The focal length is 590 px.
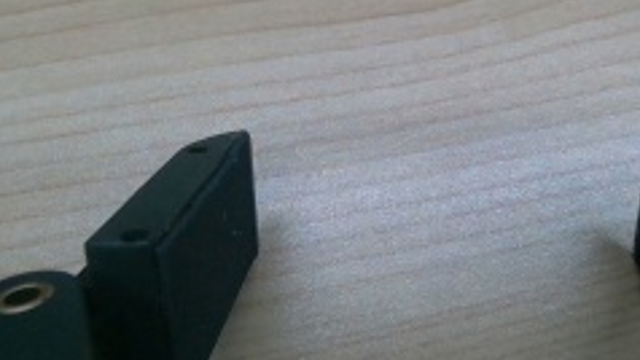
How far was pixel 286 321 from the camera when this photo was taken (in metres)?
0.102

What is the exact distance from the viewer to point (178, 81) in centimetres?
12.6

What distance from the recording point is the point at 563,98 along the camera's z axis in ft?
0.379

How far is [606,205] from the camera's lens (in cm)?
10.5

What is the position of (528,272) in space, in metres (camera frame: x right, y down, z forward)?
(0.037, 0.017, 0.101)

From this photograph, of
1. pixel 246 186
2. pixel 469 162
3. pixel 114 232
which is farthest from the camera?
pixel 469 162

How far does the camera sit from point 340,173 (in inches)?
4.46

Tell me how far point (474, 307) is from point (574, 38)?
0.065m

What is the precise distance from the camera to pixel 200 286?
76 millimetres

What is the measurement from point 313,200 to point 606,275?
0.055 metres

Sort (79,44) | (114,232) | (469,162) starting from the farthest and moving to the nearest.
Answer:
1. (79,44)
2. (469,162)
3. (114,232)

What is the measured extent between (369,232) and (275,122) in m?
0.030

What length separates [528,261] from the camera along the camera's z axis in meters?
0.102

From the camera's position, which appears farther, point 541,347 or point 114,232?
point 541,347

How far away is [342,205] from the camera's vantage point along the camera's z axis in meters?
0.111

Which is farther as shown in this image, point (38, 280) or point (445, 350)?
point (445, 350)

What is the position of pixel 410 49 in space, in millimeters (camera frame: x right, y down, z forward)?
(20, -28, 125)

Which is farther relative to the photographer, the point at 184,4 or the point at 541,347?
the point at 184,4

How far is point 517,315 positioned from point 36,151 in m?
0.097

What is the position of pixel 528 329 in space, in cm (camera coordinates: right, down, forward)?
(3.6, 2.5, 9.7)

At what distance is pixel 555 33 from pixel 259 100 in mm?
67

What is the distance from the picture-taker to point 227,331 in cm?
10.3
